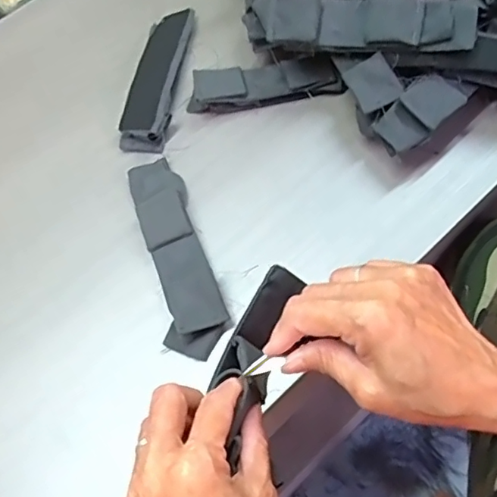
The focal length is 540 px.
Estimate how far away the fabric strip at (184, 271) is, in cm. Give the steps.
Edges: (159, 158), (203, 360)
True span ≈ 19.7 cm
Span in the image = √((203 - 159)² + (360 - 158)²) = 207 px
Distance from the camera = focal length × true span / span in the image = 540 × 19.7 / 207 = 51.4 cm
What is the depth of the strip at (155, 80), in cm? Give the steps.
Edges: (172, 13), (136, 152)
True span ≈ 15.9 cm
Span in the image = √((172 - 136)² + (152 - 13)²) = 144 px
Distance from the camera = focal length × true span / span in the image = 540 × 15.9 / 144 = 59.6 cm
